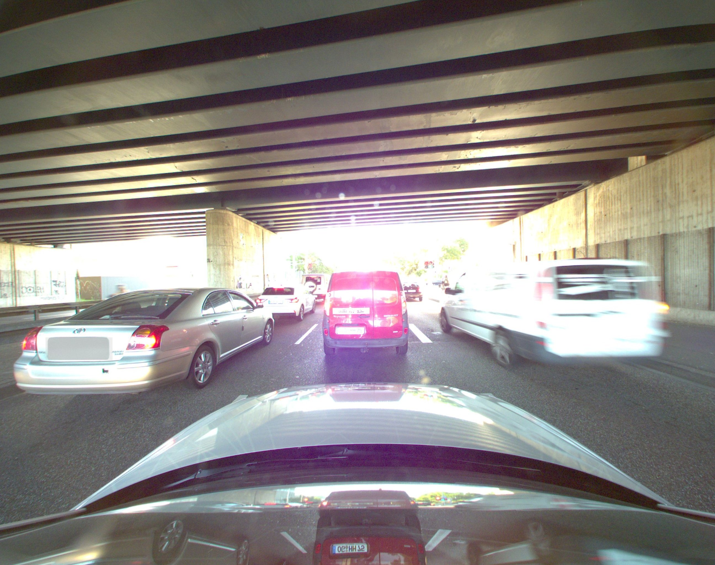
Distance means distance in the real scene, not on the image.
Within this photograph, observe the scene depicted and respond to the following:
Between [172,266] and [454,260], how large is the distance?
71664mm

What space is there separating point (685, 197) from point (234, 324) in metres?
11.4

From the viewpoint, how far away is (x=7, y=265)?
1941 centimetres

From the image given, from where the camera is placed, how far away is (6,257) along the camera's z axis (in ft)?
63.7

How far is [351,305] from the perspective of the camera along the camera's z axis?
517 cm

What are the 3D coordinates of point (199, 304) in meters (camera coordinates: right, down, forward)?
(-2.47, 0.35, 4.05)

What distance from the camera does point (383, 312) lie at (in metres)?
5.21

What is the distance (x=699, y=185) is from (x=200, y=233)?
80.5 feet

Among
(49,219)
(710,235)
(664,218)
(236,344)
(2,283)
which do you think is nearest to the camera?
(236,344)

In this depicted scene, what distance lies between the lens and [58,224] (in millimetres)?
15764

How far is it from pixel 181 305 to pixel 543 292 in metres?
5.11

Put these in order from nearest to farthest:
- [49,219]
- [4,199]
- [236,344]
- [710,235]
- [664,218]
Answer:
1. [236,344]
2. [710,235]
3. [664,218]
4. [4,199]
5. [49,219]

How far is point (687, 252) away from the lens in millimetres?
7013

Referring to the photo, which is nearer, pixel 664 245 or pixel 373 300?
pixel 373 300

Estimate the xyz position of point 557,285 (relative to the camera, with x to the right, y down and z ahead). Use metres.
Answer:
(2.67, 0.06, 3.66)

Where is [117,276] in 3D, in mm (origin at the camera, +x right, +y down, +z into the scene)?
(-26354, -512, 28755)

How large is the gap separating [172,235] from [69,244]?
11081 millimetres

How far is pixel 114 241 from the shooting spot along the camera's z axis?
2232 cm

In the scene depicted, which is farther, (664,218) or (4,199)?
(4,199)

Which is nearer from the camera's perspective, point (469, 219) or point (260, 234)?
point (260, 234)

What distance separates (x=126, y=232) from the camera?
18863 mm

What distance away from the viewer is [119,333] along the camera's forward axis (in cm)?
308

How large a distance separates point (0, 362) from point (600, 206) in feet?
53.4
